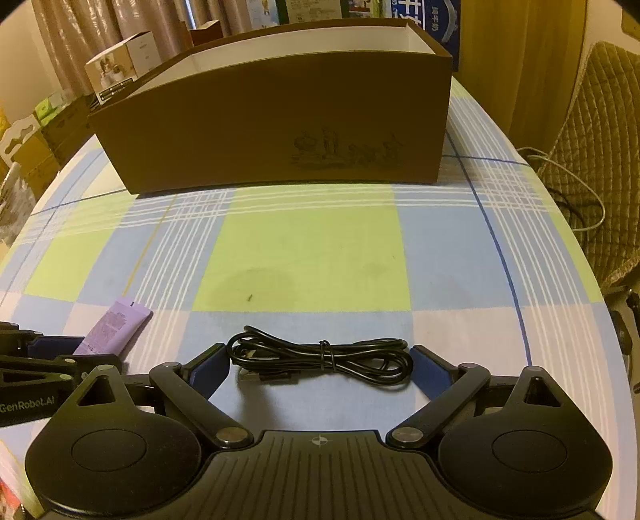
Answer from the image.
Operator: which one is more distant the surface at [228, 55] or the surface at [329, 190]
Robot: The surface at [228, 55].
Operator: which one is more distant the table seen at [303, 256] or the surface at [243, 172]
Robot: The surface at [243, 172].
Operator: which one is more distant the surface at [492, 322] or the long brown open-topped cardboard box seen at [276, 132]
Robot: The long brown open-topped cardboard box seen at [276, 132].
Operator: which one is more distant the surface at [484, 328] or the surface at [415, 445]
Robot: The surface at [484, 328].
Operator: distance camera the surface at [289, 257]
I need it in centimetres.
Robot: 20 centimeters.
